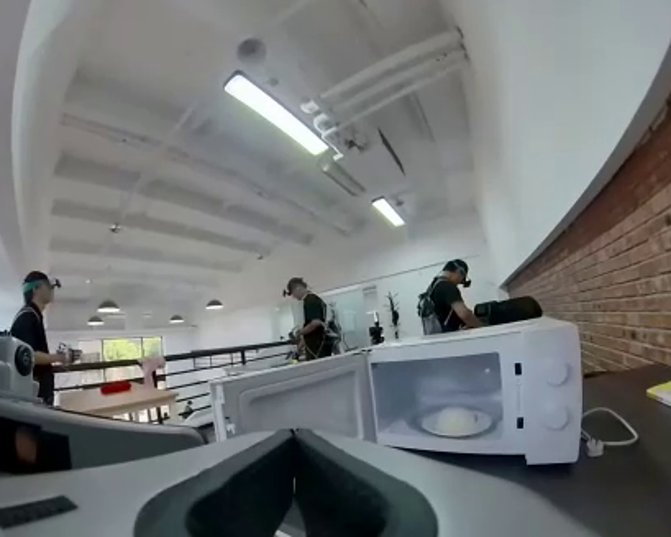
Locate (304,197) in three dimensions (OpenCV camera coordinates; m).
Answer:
(-0.513, -1.217, 4.197)

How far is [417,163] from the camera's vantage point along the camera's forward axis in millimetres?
3405

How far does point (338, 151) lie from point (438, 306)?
1749 millimetres

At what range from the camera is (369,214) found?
5.235 meters

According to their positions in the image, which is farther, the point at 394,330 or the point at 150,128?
the point at 394,330

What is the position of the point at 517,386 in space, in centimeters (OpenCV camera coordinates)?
(34.3, 20.1, 37.9)

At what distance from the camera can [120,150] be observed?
7.126 ft

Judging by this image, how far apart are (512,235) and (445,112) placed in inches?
57.91

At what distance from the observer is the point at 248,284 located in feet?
18.029

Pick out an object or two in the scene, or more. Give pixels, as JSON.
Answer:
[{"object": "microwave", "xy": [473, 390]}]

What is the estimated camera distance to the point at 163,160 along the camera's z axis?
2511mm

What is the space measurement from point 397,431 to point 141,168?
12.389ft

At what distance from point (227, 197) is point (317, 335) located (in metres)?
2.792

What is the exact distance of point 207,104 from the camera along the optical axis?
2.064 m

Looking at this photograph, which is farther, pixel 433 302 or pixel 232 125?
pixel 232 125

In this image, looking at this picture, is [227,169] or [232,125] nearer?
[232,125]

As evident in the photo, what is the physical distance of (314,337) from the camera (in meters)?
2.591

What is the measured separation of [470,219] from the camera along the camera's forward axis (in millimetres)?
4560
